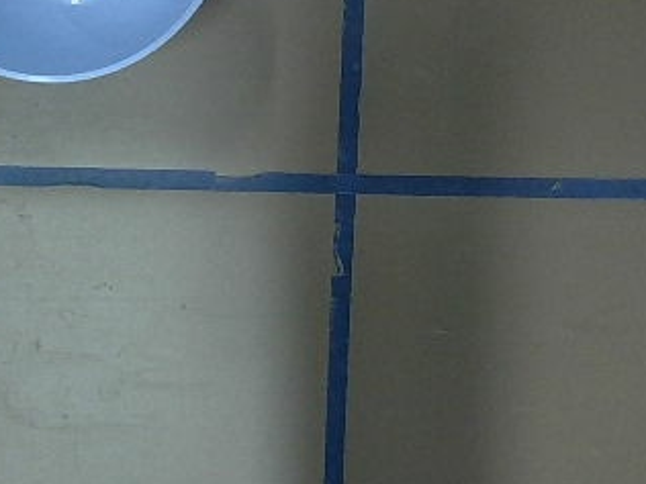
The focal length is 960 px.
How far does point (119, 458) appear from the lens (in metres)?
0.493

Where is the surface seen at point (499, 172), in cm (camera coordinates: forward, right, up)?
(47.6, 8.5, 3.4)

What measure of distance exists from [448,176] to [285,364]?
124mm

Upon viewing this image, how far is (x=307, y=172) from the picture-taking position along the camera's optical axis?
18.44 inches

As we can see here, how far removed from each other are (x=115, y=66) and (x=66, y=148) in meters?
0.090

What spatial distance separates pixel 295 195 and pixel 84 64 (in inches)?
5.07

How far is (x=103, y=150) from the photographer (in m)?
0.457

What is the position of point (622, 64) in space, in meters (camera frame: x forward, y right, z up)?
(0.466, 0.141, 0.085)

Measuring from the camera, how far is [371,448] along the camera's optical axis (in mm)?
504

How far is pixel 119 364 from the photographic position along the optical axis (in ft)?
1.582

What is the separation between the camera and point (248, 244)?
47.3 centimetres

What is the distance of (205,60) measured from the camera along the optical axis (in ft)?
1.480

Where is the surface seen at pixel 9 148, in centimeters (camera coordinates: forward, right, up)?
(45.3, -15.3, 4.6)

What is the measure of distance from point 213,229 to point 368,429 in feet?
0.431

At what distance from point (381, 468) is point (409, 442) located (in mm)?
20

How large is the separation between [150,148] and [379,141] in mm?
111

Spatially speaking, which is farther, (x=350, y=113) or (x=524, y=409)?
(x=524, y=409)

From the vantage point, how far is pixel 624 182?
1.575ft

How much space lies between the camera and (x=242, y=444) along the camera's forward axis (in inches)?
19.56

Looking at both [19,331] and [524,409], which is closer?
[19,331]

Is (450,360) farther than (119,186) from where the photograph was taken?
Yes
